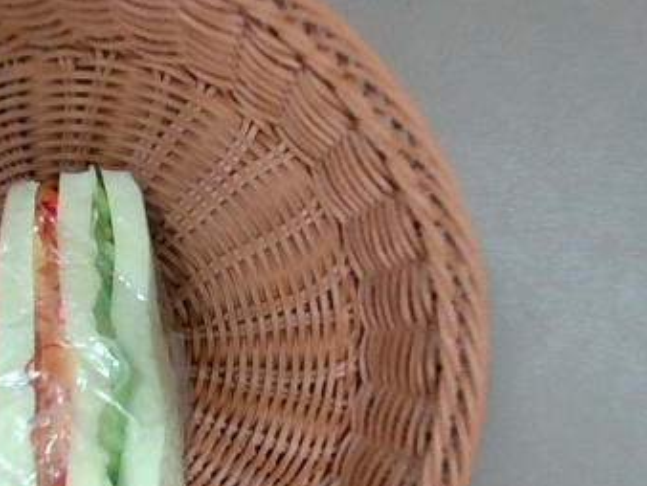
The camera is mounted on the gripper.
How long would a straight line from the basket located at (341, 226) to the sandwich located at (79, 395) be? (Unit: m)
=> 0.116 metres
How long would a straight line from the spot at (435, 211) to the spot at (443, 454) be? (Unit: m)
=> 0.077 metres
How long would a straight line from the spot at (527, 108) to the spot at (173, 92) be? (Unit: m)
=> 0.126 metres
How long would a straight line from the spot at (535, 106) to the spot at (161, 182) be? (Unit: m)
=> 0.137 metres
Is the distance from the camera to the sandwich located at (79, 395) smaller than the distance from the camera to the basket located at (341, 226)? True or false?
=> true
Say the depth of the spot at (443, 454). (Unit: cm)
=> 23.8 centimetres
